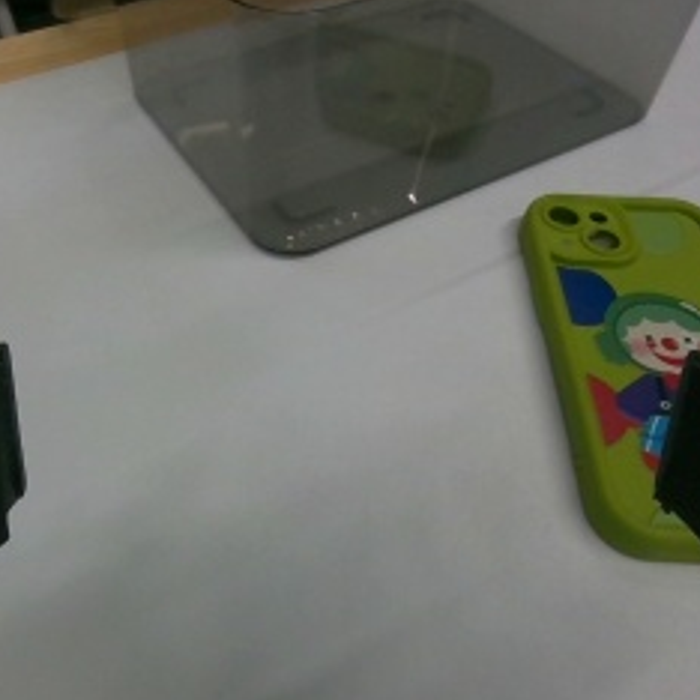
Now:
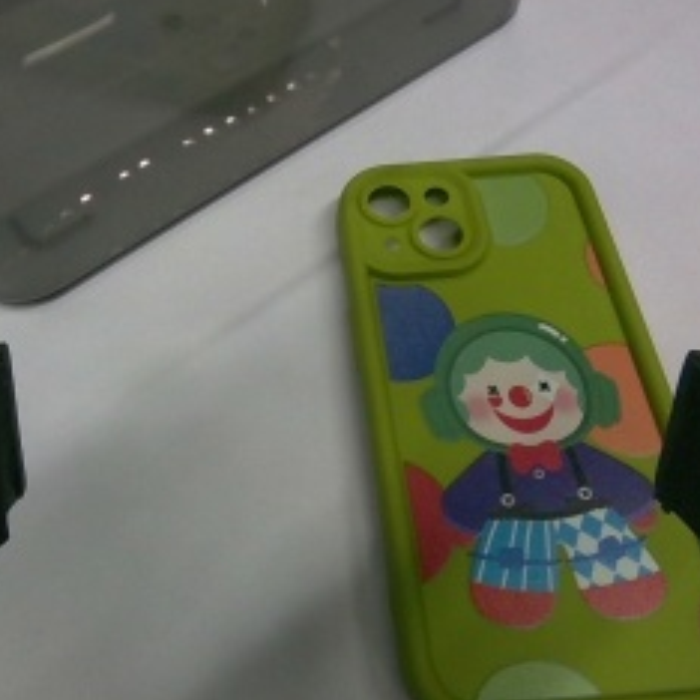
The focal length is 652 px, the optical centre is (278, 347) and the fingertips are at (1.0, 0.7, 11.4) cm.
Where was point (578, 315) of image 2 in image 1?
out of view
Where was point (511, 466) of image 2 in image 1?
[666, 385]
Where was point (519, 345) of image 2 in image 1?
[666, 313]
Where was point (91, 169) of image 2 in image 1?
[332, 179]
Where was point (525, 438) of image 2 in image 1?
[675, 369]
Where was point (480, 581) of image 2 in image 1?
[648, 451]
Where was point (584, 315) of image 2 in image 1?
out of view
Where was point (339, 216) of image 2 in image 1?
[521, 226]
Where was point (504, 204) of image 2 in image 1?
[649, 228]
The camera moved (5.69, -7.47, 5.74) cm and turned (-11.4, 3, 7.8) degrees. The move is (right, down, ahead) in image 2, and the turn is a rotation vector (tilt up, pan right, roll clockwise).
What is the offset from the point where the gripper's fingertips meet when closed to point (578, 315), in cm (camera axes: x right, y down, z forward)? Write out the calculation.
Same point in image 1: out of view, so can't triangulate
Estimated depth ≈ 17.3 cm
Right of the camera = (x - centre x) * depth / focal length = (578 - 278) * 17.3 / 652 = 8.0 cm
Down from the camera = (y - centre y) * depth / focal length = (315 - 347) * 17.3 / 652 = -0.8 cm
From the fingertips = (right, down, depth) - fingertips = (8.0, -0.8, 17.3) - (1.0, 0.7, 11.4) = (7.0, -1.5, 5.9) cm
If I closed now, would that point be between the fingertips? no
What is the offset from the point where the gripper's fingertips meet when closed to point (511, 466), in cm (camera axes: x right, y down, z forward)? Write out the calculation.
Same point in image 1: (666, 385)
Lens distortion: small
Corrected for the turn = (666, 385) rotated by (11.4, -3, -7.8) degrees = (620, 205)
Shift in y = 205 - 466 = -261 px
Pixels from centre = 205 - 347 = -142 px
Depth = (focal length * move down - pixels from centre * move ahead) / shift = (652 * (-7.47) - (-142) * 5.74) / (-261) = (-4870.44 - (-815.08)) / (-261) = -4055.36 / (-261) = 15.5 cm
Right of the camera = (x - centre x) * depth / focal length = (511 - 278) * 15.5 / 652 = 5.5 cm
Down from the camera = (y - centre y) * depth / focal length = (466 - 347) * 15.5 / 652 = 2.8 cm
From the fingertips = (right, down, depth) - fingertips = (5.5, 2.8, 15.5) - (1.0, 0.7, 11.4) = (4.5, 2.1, 4.1) cm
If I closed now, would that point be between the fingertips? no
